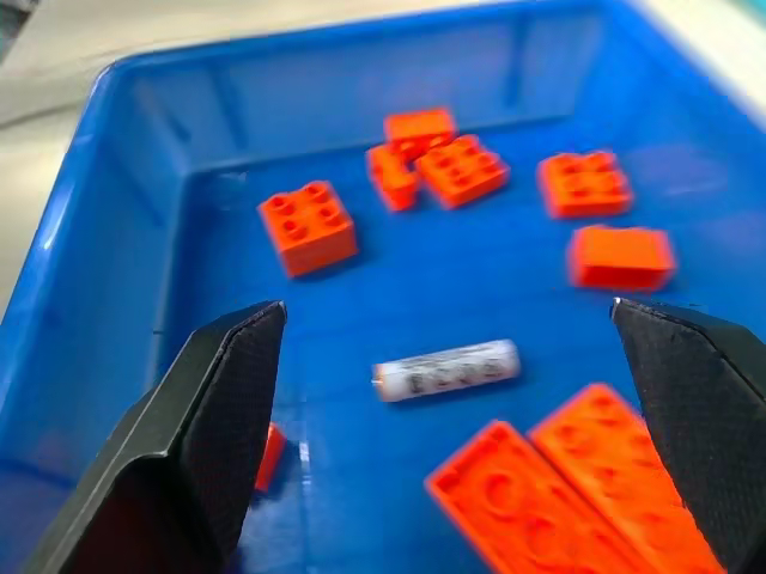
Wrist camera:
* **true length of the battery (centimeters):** 5.2
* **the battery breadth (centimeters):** 1.4
